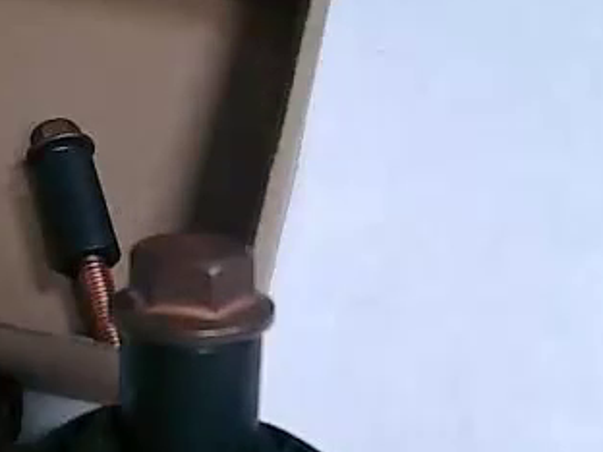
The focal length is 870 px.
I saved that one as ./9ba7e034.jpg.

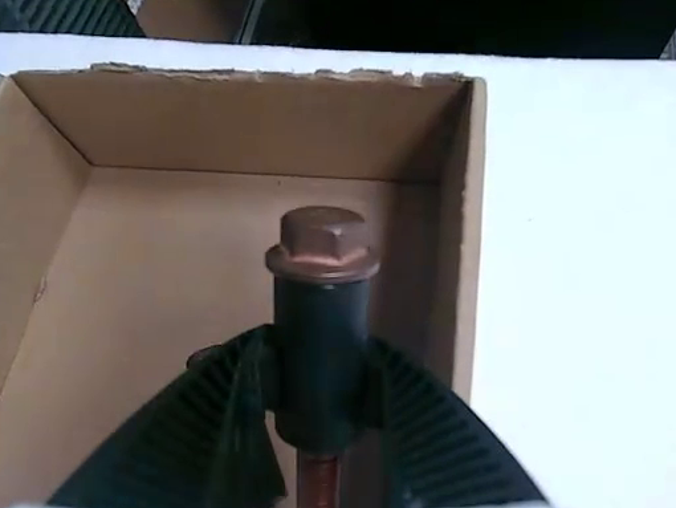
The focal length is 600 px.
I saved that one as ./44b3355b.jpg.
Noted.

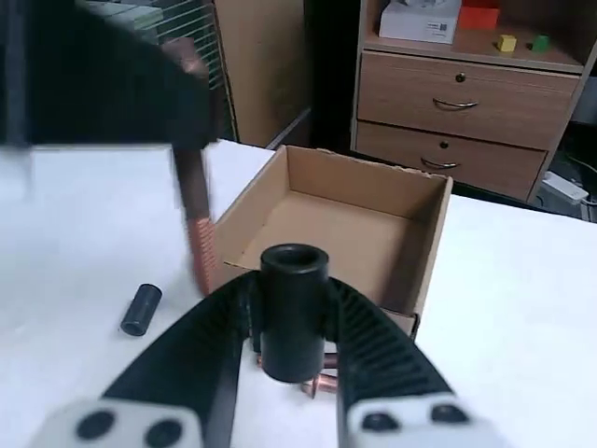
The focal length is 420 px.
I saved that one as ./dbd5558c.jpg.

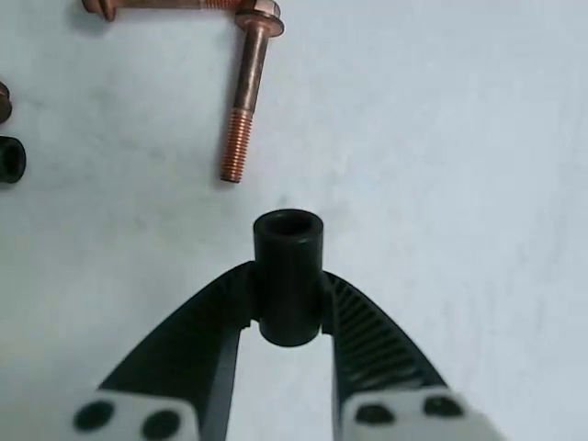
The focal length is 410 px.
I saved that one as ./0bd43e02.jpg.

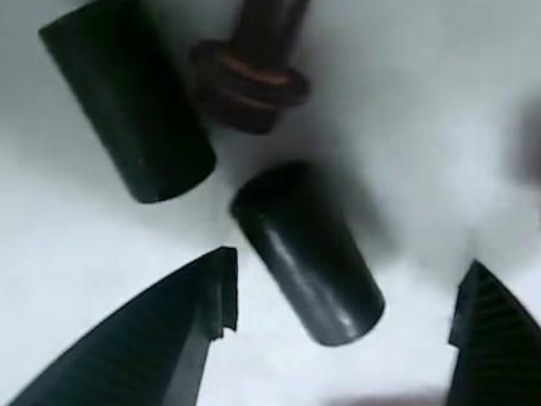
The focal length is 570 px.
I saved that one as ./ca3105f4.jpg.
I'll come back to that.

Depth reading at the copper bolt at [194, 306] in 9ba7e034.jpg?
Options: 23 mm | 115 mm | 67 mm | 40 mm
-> 115 mm
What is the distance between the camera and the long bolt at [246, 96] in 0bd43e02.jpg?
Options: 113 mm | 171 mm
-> 171 mm
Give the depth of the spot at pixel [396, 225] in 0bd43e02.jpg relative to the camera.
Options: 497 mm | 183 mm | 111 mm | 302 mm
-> 183 mm
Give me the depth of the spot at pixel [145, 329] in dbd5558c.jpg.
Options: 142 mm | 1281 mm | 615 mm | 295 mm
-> 295 mm
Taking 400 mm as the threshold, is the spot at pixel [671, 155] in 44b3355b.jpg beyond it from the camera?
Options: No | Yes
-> No
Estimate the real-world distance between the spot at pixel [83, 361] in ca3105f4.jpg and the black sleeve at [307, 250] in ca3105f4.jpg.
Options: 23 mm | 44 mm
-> 44 mm
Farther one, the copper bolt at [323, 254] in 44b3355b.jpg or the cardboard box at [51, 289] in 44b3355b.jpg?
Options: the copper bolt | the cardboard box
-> the cardboard box
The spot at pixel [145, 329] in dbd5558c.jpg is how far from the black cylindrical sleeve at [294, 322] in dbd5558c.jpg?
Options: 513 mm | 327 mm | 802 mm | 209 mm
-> 209 mm
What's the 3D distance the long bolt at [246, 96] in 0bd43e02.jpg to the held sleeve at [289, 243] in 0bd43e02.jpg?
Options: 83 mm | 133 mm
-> 83 mm
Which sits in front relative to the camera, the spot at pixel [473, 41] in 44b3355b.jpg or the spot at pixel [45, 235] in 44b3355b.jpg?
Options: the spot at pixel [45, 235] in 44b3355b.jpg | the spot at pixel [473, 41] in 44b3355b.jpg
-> the spot at pixel [45, 235] in 44b3355b.jpg
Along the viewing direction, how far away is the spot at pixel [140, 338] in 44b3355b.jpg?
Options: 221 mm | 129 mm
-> 221 mm
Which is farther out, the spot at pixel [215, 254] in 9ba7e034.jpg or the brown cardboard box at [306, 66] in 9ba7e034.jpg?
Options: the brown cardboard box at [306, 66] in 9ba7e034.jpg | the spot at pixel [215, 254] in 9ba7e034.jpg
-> the brown cardboard box at [306, 66] in 9ba7e034.jpg
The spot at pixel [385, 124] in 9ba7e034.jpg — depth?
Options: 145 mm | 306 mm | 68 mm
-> 306 mm
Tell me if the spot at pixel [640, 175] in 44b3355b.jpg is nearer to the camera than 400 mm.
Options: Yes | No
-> Yes
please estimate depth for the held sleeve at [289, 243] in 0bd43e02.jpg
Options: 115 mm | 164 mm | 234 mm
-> 115 mm
